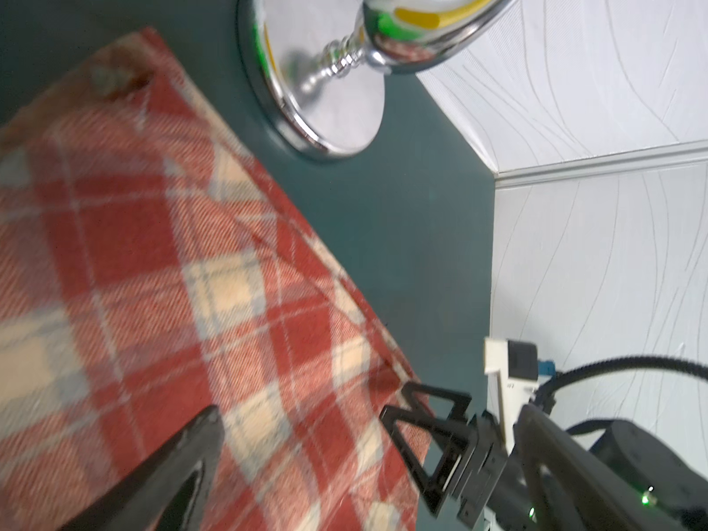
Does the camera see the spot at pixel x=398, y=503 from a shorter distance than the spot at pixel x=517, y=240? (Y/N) Y
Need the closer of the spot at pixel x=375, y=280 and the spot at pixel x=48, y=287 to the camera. the spot at pixel x=48, y=287
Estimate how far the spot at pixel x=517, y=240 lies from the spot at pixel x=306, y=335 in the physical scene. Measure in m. 0.579 metres
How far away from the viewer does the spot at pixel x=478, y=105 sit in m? 0.456 metres
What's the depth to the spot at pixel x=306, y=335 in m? 0.232 metres
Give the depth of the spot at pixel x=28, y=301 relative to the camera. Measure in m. 0.132 metres
